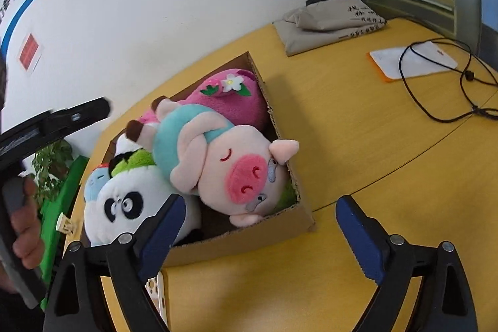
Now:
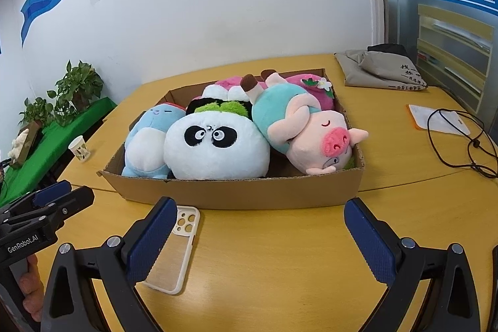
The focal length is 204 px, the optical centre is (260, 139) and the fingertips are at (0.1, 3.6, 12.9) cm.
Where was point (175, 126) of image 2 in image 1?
[98, 201]
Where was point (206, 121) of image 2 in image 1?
[116, 190]
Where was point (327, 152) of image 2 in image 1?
[236, 200]
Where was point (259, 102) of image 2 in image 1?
[154, 149]
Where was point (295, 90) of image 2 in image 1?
[186, 117]
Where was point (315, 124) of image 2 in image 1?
[213, 161]
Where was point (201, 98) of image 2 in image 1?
[115, 156]
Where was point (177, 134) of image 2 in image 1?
[101, 211]
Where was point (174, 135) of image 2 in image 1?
[99, 212]
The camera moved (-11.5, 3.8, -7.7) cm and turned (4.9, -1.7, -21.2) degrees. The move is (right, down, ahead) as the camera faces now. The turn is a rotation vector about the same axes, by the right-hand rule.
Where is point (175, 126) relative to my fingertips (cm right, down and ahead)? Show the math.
Same point in image 1: (98, 201)
Lens distortion: too large to triangulate
Depth ≈ 29.1 cm
Right of the camera ≈ -13.0 cm
Down from the camera ≈ -2.0 cm
Offset = (right, down, depth) − fingertips = (-13.0, -2.0, 29.1) − (0.1, 3.6, 12.9) = (-13.1, -5.6, 16.2) cm
Between the fingers? no
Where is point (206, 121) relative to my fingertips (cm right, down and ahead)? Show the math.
Same point in image 1: (116, 190)
Lens distortion: too large to triangulate
Depth ≈ 28.5 cm
Right of the camera ≈ -7.8 cm
Down from the camera ≈ -2.6 cm
Offset = (right, down, depth) − fingertips = (-7.8, -2.6, 28.5) − (0.1, 3.6, 12.9) = (-7.9, -6.2, 15.6) cm
Between the fingers? no
